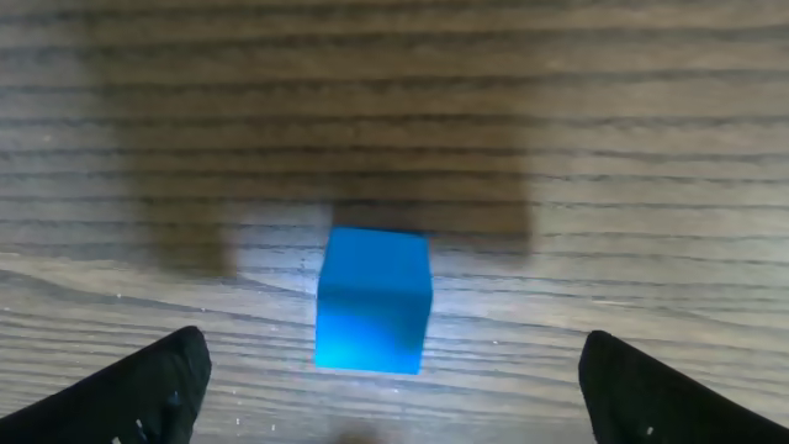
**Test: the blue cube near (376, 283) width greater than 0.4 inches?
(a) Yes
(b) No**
(a) Yes

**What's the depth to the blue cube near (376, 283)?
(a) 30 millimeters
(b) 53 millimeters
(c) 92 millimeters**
(c) 92 millimeters

